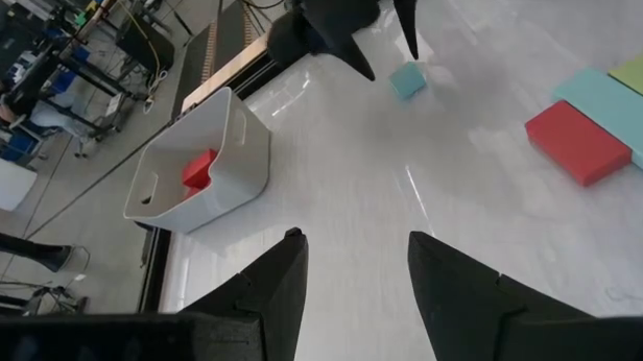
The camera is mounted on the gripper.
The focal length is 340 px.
The estimated depth of the spot at <77, 63> from the camera is 4174mm.
Looking at the spot at <497, 175> and the spot at <28, 171>, what sits nearer the lens is the spot at <497, 175>.
Measured from the camera, the spot at <504, 30> is 330mm away.
Of the spot at <362, 310> and the spot at <287, 18>, the more remote from the camera is the spot at <287, 18>.
